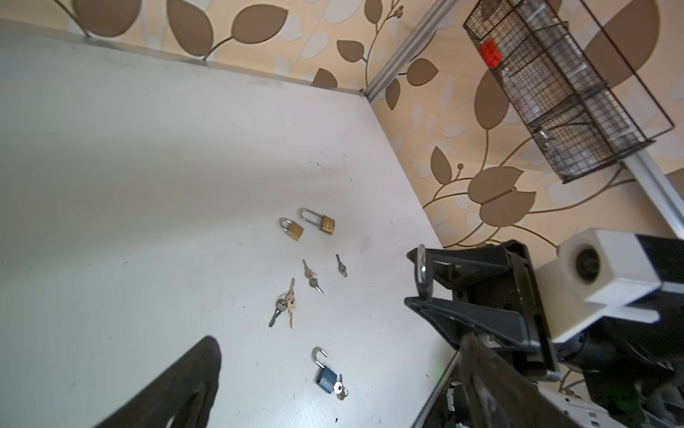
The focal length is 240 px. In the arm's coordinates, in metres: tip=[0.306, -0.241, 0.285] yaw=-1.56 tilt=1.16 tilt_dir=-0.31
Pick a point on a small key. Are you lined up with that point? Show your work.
Small key: pixel (281, 305)
Going straight down, the gripper lands at: (203, 375)
Error right in the picture ≈ 0.081 m
Error up in the picture ≈ 0.083 m
Picture right, in the arm's axes = (cos(yaw), sin(yaw)) = (cos(-1.56), sin(-1.56)) = (0.011, -1.000)
Picture up, in the arm's axes = (-sin(yaw), cos(yaw)) = (1.000, 0.011)
Move = error right * picture right + error up * picture up = 0.081 * (0.011, -1.000) + 0.083 * (1.000, 0.011) = (0.084, -0.080) m
New position = tip + move = (0.306, -0.241) + (0.084, -0.080) = (0.390, -0.321) m
Distance to move = sqrt(0.084^2 + (-0.080)^2) = 0.116 m
Lined up (within 0.02 m)? 0.116 >= 0.02, so no
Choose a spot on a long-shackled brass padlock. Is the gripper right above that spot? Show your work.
Long-shackled brass padlock: pixel (326, 225)
Going straight down, the gripper lands at: (203, 375)
Error right in the picture ≈ 0.145 m
Error up in the picture ≈ 0.227 m
Picture right, in the arm's axes = (cos(yaw), sin(yaw)) = (cos(-1.56), sin(-1.56)) = (0.011, -1.000)
Picture up, in the arm's axes = (-sin(yaw), cos(yaw)) = (1.000, 0.011)
Move = error right * picture right + error up * picture up = 0.145 * (0.011, -1.000) + 0.227 * (1.000, 0.011) = (0.229, -0.143) m
New position = tip + move = (0.306, -0.241) + (0.229, -0.143) = (0.535, -0.384) m
Distance to move = sqrt(0.229^2 + (-0.143)^2) = 0.270 m
Lined up (within 0.02 m)? 0.270 >= 0.02, so no
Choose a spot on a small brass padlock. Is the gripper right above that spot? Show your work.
Small brass padlock: pixel (293, 230)
Going straight down, the gripper lands at: (203, 375)
Error right in the picture ≈ 0.082 m
Error up in the picture ≈ 0.197 m
Picture right, in the arm's axes = (cos(yaw), sin(yaw)) = (cos(-1.56), sin(-1.56)) = (0.011, -1.000)
Picture up, in the arm's axes = (-sin(yaw), cos(yaw)) = (1.000, 0.011)
Move = error right * picture right + error up * picture up = 0.082 * (0.011, -1.000) + 0.197 * (1.000, 0.011) = (0.198, -0.080) m
New position = tip + move = (0.306, -0.241) + (0.198, -0.080) = (0.504, -0.321) m
Distance to move = sqrt(0.198^2 + (-0.080)^2) = 0.214 m
Lined up (within 0.02 m)? 0.214 >= 0.02, so no
